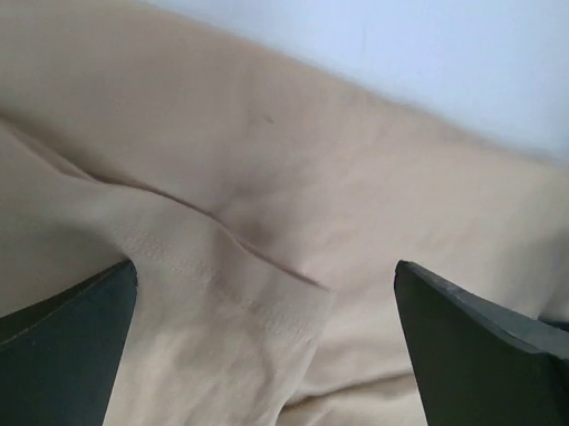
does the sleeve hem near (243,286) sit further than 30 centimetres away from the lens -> No
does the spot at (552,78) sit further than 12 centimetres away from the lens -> Yes
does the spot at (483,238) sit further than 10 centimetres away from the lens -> Yes
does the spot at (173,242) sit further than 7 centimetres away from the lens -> Yes
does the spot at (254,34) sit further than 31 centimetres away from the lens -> No
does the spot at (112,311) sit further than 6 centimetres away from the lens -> Yes
